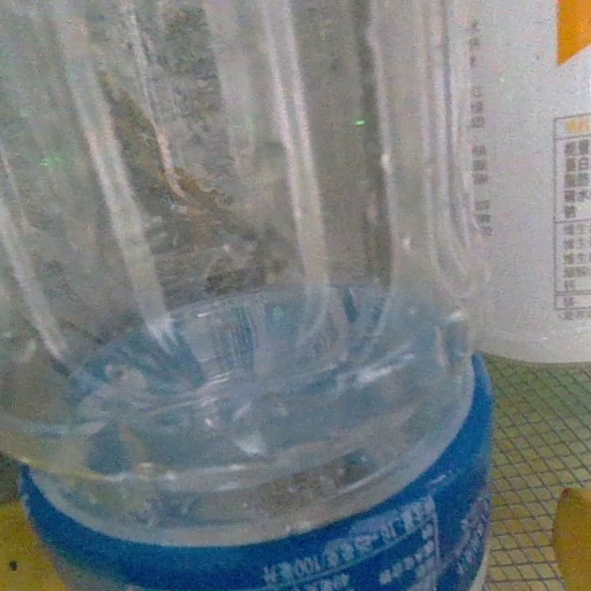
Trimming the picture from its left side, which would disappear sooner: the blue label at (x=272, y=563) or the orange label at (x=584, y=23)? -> the blue label
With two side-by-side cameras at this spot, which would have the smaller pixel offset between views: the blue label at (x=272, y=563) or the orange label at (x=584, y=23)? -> the orange label
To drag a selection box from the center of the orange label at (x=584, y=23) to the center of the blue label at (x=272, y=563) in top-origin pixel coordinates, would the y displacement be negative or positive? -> positive
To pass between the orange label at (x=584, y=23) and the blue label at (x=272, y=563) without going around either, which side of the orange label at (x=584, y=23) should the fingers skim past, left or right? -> left
